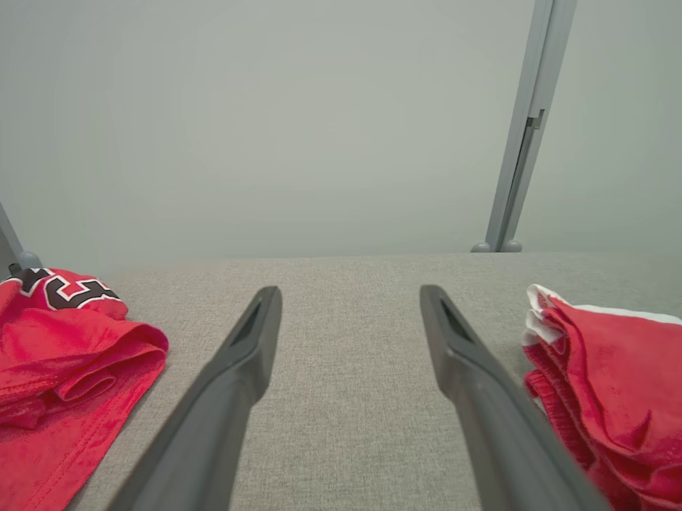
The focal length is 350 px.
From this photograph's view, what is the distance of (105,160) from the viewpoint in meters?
0.657

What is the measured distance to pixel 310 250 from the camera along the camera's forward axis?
0.748 metres

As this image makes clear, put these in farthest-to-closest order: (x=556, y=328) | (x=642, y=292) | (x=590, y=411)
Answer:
1. (x=642, y=292)
2. (x=556, y=328)
3. (x=590, y=411)

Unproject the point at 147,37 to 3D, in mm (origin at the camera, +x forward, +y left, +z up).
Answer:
(564, 304, 344)

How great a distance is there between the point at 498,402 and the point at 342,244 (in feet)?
2.228

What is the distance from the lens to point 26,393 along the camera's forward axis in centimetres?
18.8

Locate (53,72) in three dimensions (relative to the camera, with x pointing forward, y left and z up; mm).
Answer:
(585, 472, 302)

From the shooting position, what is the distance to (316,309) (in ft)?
1.071

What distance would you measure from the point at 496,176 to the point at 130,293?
63.5cm

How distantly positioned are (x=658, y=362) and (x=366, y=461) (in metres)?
0.187

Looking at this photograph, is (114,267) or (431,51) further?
(114,267)

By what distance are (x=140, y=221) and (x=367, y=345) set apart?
0.627 metres

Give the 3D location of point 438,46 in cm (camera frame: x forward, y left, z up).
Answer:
(56.8, -15.9, 34.0)

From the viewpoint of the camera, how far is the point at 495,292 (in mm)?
342

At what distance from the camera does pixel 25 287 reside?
29.1 centimetres

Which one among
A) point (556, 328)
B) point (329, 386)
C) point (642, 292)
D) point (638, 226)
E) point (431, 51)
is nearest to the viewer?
point (556, 328)

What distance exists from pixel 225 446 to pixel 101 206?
790 millimetres

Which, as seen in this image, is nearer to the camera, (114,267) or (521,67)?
(521,67)

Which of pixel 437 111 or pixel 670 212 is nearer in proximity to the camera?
pixel 437 111

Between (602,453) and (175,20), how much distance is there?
2.355 ft

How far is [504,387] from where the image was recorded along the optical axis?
0.067 metres

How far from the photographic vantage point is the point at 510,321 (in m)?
0.295

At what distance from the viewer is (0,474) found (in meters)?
0.169
